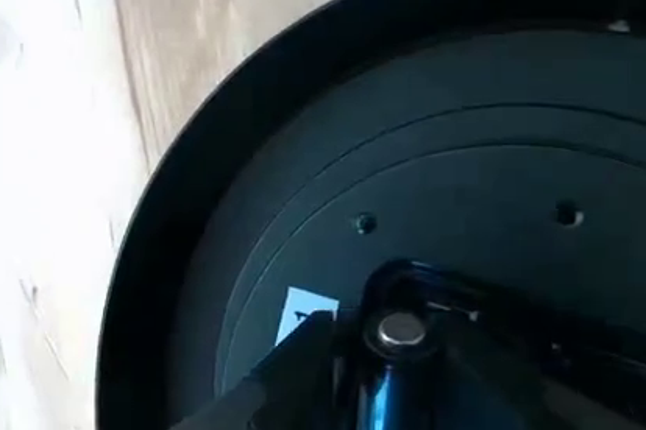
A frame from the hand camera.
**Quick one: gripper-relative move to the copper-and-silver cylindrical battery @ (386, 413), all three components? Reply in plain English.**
0.0in right, 0.2in down and 0.8in back, gripper frame.

